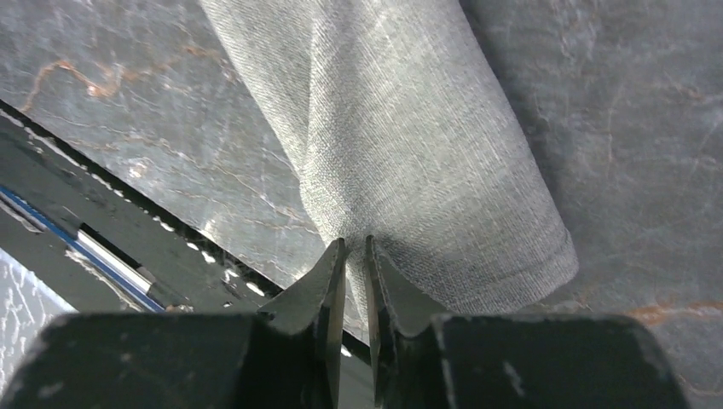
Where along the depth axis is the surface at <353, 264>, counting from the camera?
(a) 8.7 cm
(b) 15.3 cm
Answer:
b
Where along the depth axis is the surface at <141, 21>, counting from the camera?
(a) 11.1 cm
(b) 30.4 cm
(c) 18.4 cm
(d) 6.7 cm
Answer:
c
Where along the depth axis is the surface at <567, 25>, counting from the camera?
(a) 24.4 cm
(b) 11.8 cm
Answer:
b
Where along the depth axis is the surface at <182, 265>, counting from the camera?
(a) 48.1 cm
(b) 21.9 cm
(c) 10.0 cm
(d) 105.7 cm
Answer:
b
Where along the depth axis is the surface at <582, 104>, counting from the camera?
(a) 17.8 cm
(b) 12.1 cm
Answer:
b
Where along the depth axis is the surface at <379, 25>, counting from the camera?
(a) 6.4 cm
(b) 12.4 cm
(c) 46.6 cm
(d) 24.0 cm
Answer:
b
